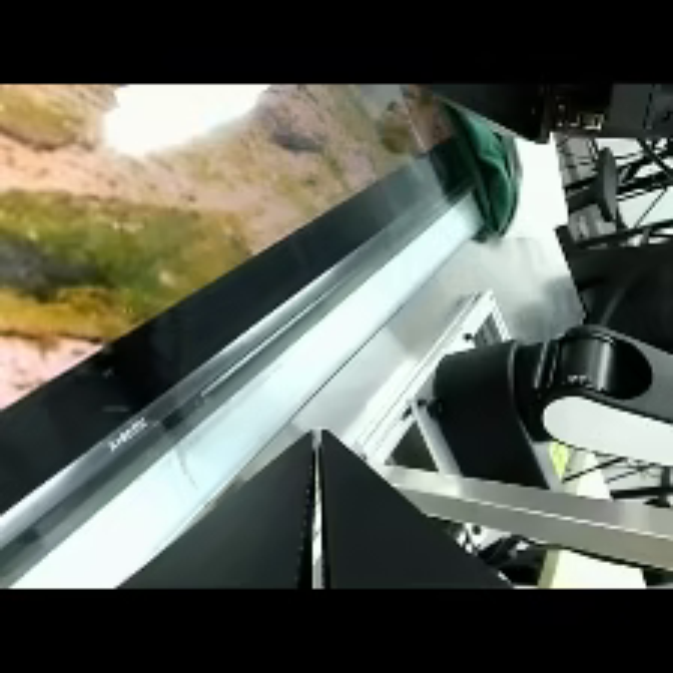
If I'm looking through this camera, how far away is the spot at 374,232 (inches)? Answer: 26.5 inches.
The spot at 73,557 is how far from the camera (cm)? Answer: 35.4 centimeters.
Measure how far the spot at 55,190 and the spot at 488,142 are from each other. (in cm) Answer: 55.5 centimeters.
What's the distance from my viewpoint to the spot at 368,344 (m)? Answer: 0.603 meters.
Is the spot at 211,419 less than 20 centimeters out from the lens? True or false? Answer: False.
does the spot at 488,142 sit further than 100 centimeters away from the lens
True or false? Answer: False.
